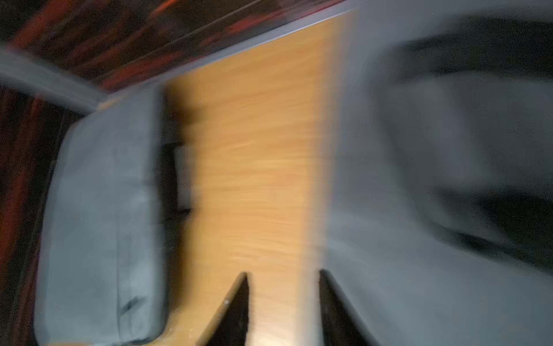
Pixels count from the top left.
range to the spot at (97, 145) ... 37.8 centimeters
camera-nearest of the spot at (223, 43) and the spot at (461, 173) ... the spot at (461, 173)
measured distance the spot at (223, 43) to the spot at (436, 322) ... 47.2 centimeters
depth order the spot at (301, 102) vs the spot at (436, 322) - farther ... the spot at (301, 102)
